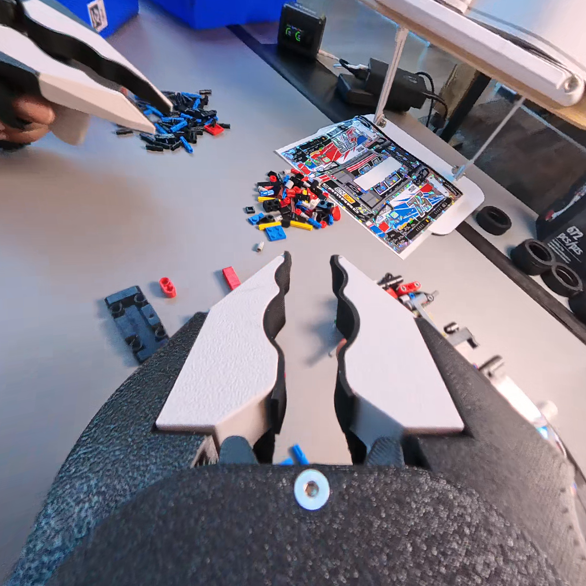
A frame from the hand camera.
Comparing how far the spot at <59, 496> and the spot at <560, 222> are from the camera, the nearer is the spot at <59, 496>.
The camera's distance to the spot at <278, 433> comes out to 19.7cm.
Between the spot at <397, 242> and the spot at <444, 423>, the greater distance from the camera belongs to the spot at <397, 242>.
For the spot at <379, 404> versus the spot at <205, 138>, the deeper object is the spot at <205, 138>.
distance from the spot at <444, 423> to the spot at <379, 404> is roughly 1.4cm
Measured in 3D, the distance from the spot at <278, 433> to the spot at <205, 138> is 32.4cm.
